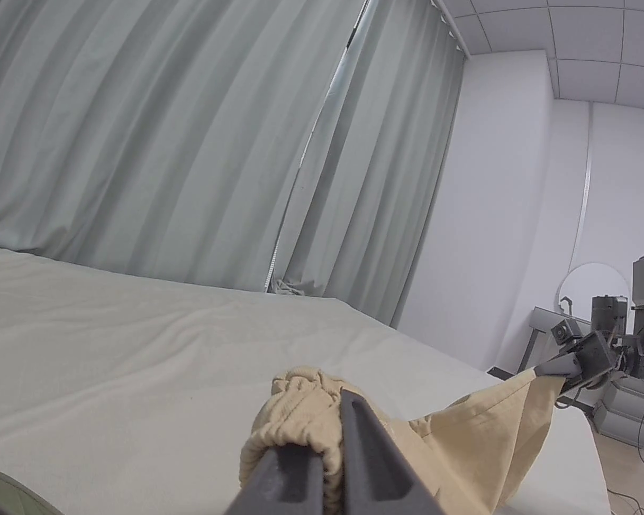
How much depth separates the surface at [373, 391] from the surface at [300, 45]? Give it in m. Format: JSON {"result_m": 0.4}
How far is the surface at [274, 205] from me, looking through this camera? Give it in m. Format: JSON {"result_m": 1.3}
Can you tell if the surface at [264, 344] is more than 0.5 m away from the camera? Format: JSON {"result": true}
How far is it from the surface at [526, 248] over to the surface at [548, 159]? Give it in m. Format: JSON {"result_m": 1.0}
